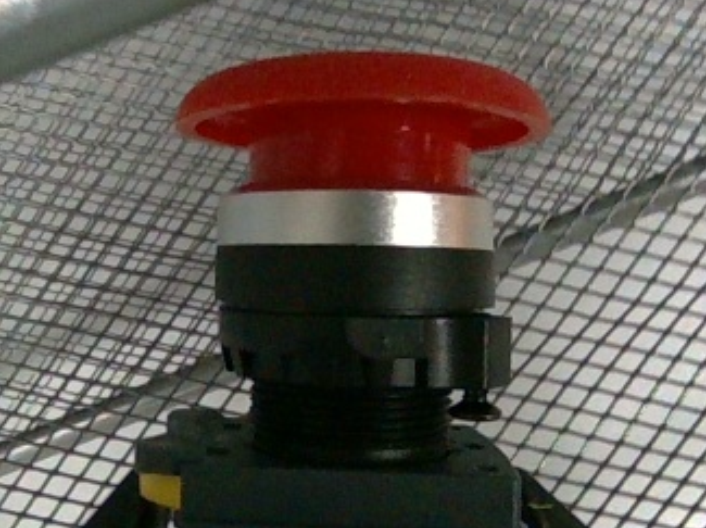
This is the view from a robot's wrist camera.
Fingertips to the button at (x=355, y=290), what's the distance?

31 mm

